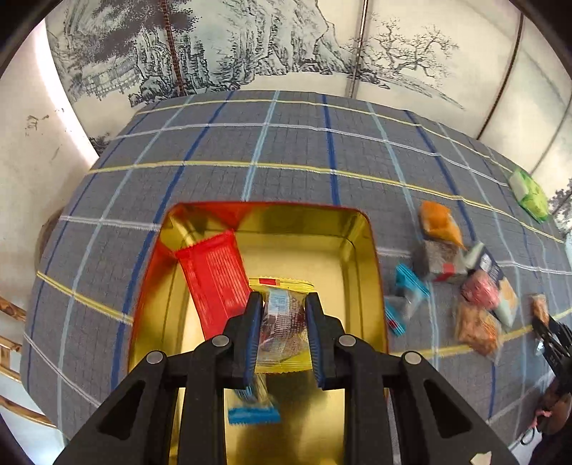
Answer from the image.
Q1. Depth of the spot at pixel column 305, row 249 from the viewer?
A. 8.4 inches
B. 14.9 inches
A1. A.

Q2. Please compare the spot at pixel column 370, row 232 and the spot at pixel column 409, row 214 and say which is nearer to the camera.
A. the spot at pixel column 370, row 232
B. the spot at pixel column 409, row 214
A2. A.

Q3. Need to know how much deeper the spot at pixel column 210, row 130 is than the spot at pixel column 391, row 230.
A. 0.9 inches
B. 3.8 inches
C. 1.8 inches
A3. B.

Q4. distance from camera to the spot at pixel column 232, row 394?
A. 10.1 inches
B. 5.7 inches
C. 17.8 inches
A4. B.

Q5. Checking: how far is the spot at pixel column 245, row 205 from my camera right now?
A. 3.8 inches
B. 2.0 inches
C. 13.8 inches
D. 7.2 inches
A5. D.

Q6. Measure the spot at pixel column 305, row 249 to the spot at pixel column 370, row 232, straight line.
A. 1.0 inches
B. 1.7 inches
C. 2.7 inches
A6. C.

